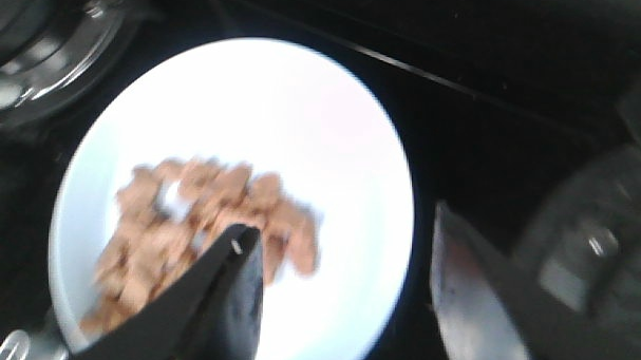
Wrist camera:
What side-to-side motion aligns the claw with the plate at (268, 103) in cm? Leave out the unit. Positive means right. -4.1
Forward distance along the tool axis, fingertips to the plate in cm? Leave out the unit. 17.5
